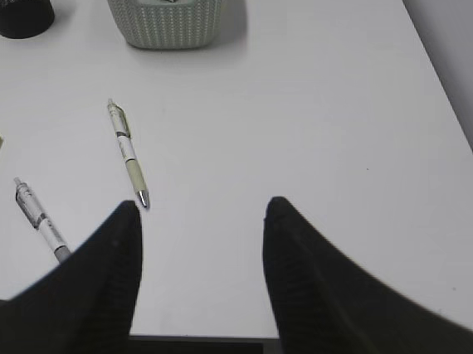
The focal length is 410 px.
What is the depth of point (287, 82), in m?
0.483
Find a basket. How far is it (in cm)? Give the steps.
Location: (151, 22)
Edge pixels: (109, 5), (222, 5)
Size in the image = 222 - 109 = 113 px
Actual size ~ 13.1 cm
Depth = focal length * actual size / size in the image = 410 * 13.1 / 113 = 47.5 cm
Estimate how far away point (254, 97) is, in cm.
46.9
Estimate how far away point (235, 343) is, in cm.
32.1
